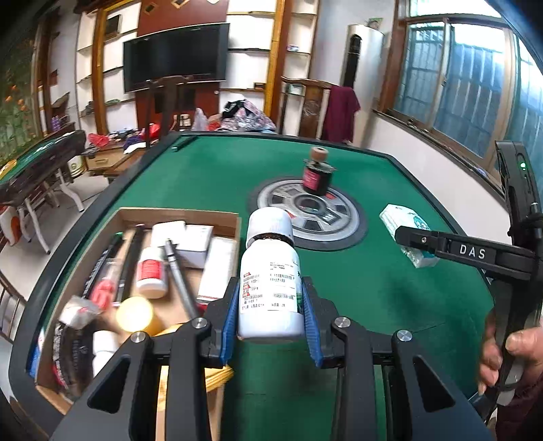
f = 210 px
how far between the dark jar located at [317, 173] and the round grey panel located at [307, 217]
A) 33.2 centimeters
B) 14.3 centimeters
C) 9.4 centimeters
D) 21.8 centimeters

C)

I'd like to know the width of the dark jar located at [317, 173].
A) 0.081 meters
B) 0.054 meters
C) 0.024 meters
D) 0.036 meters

B)

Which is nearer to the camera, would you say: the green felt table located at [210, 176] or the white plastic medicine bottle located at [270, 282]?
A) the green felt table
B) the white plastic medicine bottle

B)

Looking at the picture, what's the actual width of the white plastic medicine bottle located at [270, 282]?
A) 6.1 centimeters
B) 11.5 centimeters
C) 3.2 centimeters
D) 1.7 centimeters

C)

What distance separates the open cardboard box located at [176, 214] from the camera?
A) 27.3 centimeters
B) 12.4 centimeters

A)

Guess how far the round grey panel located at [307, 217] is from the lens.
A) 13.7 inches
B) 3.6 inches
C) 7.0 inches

A)

